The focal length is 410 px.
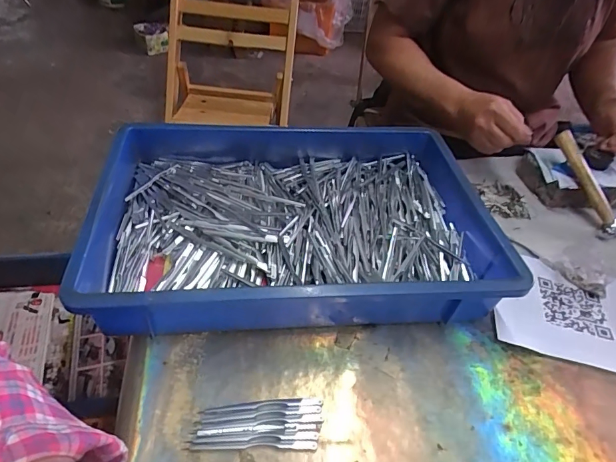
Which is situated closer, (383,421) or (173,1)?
(383,421)

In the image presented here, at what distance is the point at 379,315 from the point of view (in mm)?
432

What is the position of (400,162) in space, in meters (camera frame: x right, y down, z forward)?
(0.131, -0.098, 0.600)

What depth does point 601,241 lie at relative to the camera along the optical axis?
57.5 centimetres

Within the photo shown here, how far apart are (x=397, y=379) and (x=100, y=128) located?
1376mm

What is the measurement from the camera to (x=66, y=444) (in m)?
0.246

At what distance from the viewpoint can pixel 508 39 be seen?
69.7cm

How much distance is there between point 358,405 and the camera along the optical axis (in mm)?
380

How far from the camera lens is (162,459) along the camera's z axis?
331 millimetres

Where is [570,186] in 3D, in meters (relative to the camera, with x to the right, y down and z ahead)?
(0.364, -0.062, 0.595)

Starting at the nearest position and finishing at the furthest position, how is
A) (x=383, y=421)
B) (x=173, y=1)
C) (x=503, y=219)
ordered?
(x=383, y=421)
(x=503, y=219)
(x=173, y=1)

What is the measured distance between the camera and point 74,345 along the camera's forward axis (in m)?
0.670

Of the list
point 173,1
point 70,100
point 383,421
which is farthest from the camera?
point 70,100

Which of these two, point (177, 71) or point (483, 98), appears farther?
point (177, 71)

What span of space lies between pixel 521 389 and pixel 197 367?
31.2 centimetres

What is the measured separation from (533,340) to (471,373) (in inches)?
3.35

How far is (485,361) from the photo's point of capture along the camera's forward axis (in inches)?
16.83

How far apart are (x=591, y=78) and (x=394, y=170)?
0.543 m

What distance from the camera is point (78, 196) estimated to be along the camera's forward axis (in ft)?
4.138

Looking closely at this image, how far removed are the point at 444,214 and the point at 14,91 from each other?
1778 mm

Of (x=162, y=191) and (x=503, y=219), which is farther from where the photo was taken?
(x=503, y=219)

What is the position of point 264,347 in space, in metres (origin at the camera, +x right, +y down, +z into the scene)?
(-0.044, 0.117, 0.412)

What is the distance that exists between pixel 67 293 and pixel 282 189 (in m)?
0.292
